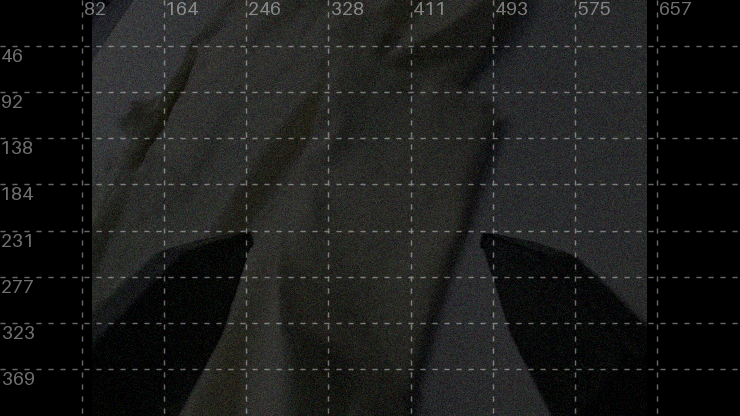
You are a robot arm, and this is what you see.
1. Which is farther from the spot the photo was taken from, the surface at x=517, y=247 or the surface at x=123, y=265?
the surface at x=123, y=265
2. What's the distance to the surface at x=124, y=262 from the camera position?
23.1 centimeters
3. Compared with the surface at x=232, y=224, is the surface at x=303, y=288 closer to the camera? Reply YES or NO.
YES
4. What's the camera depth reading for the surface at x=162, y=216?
22.6 centimeters
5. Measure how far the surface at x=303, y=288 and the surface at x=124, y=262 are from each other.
21.9 centimeters
